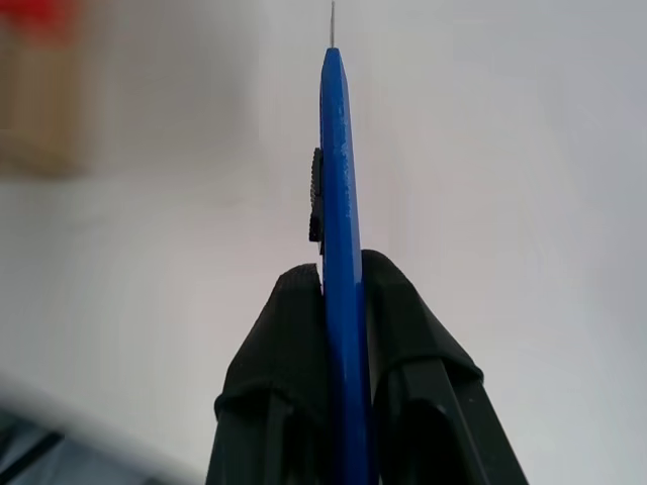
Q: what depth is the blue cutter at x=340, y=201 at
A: Approximately 0.084 metres
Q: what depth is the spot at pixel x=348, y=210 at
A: Approximately 0.083 metres
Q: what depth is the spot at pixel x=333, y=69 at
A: Approximately 0.106 metres
